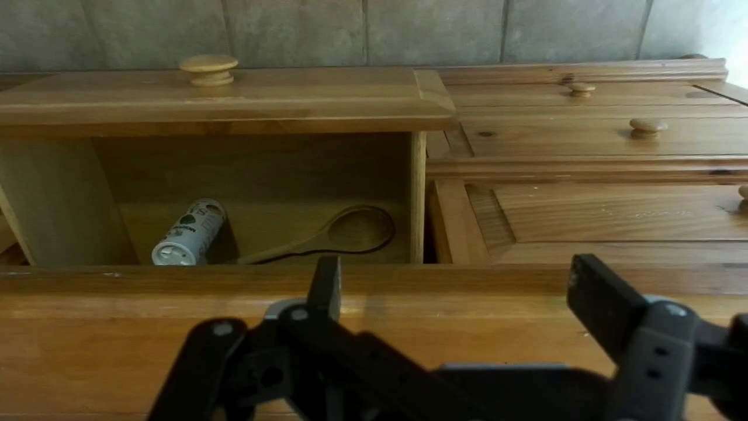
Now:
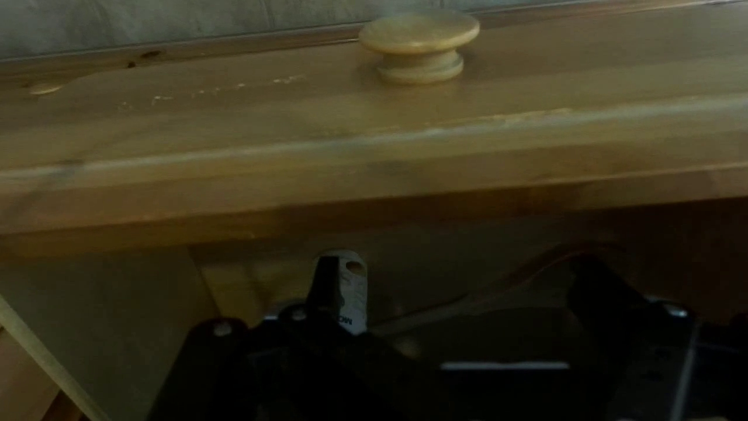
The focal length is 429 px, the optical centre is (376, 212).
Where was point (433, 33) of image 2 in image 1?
[213, 64]
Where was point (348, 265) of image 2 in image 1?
[208, 206]
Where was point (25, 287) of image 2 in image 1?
[2, 166]
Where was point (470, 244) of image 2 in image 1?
[288, 200]
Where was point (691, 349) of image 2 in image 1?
on the gripper
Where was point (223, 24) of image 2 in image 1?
hidden
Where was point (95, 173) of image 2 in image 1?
[41, 108]
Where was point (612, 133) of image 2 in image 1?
[257, 107]
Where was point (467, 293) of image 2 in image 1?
[293, 237]
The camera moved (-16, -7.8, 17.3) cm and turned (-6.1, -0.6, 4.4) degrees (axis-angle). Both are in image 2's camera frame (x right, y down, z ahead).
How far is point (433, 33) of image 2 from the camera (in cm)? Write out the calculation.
Same point in image 1: (213, 64)
Lens distortion: small
Corrected for the turn = (213, 64) rotated by (6.1, 0.6, -4.4) degrees = (198, 25)
Shift in x = 198 - 433 = -235 px
Pixels from centre = 198 - 376 = -178 px
Depth = (focal length · move right - pixels from centre · move ahead) / shift = (429 · (-16) - (-178) · 17.3) / (-235) = (-6864 - (-3079.4)) / (-235) = -3784.6 / (-235) = 16.1 cm
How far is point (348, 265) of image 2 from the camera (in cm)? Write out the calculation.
Same point in image 1: (208, 206)
Lens distortion: small
Corrected for the turn = (208, 206) rotated by (6.1, 0.6, -4.4) degrees = (211, 173)
Shift in x = 211 - 348 = -137 px
Pixels from centre = 211 - 376 = -165 px
Depth = (focal length · move right - pixels from centre · move ahead) / shift = (429 · (-16) - (-165) · 17.3) / (-137) = (-6864 - (-2854.5)) / (-137) = -4009.5 / (-137) = 29.3 cm
